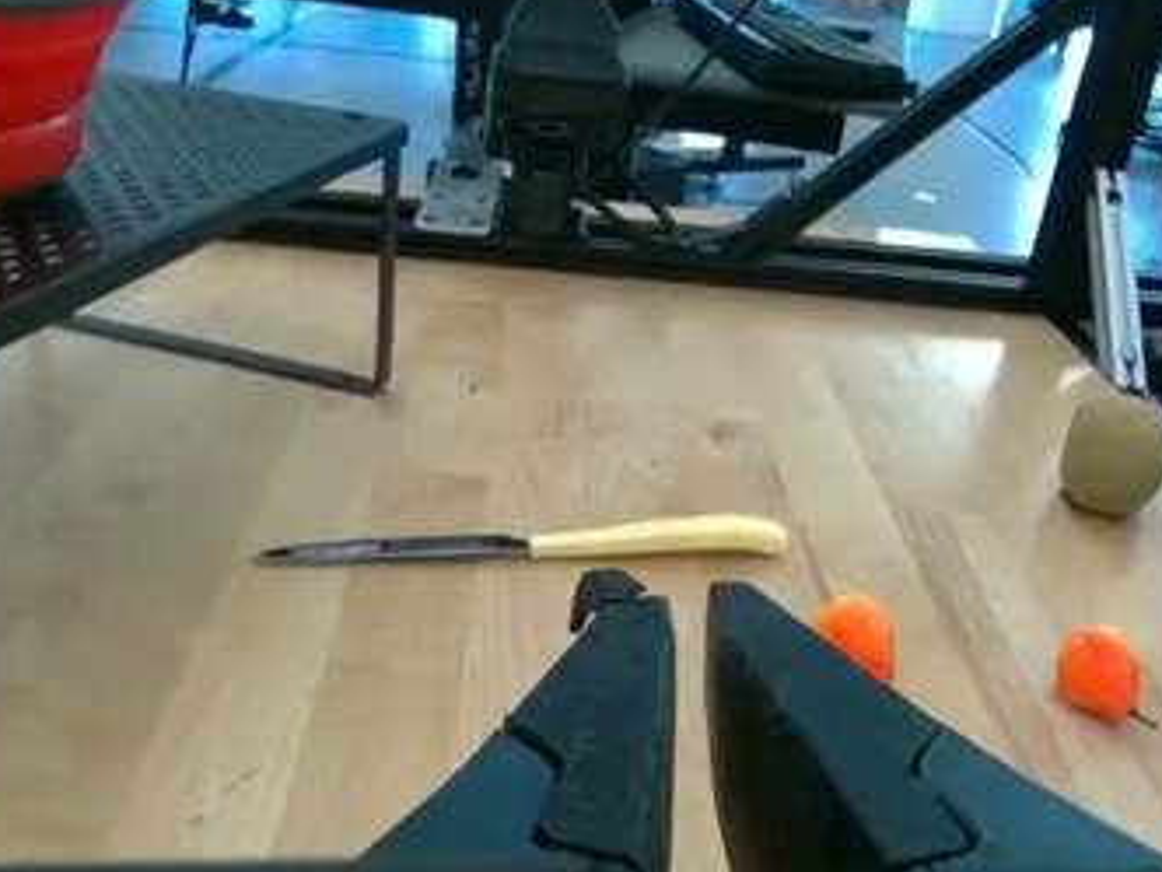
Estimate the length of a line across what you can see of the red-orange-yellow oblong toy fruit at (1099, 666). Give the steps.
Actual span ≈ 3.2 cm
Endpoints: (1099, 625), (1099, 716)
Span in pixels = 716 - 625 = 91 px
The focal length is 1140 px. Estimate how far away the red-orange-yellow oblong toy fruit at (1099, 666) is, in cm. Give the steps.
Depth = focal length · actual span / span in pixels = 1140 · 3.2 / 91 = 40.1 cm
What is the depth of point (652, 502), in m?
0.517
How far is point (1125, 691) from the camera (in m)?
0.403
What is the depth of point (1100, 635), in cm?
41.4
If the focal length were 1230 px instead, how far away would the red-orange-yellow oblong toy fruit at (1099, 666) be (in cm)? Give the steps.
Depth = focal length · actual span / span in pixels = 1230 · 3.2 / 91 = 43.3 cm
